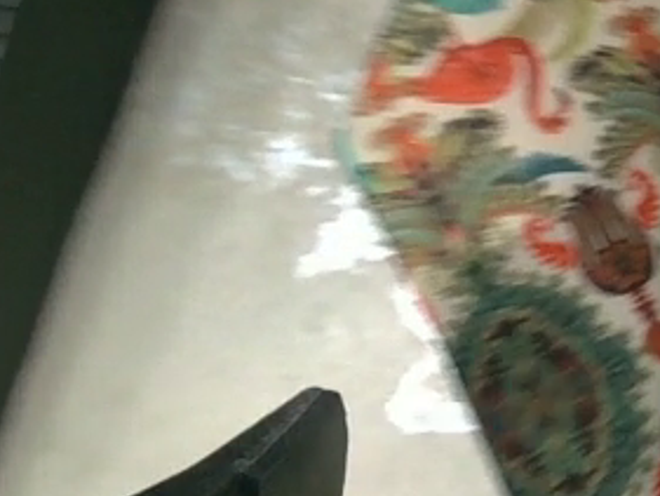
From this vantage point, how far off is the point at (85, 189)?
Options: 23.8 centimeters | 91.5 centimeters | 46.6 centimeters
23.8 centimeters
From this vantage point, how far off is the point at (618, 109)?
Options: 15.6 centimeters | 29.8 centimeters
15.6 centimeters
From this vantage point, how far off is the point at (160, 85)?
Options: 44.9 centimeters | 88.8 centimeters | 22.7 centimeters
22.7 centimeters
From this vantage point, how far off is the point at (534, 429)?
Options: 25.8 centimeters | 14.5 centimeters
14.5 centimeters
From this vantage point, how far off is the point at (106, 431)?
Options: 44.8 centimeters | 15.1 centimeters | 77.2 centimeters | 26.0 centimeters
26.0 centimeters
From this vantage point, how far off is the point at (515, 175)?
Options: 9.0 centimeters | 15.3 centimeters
15.3 centimeters
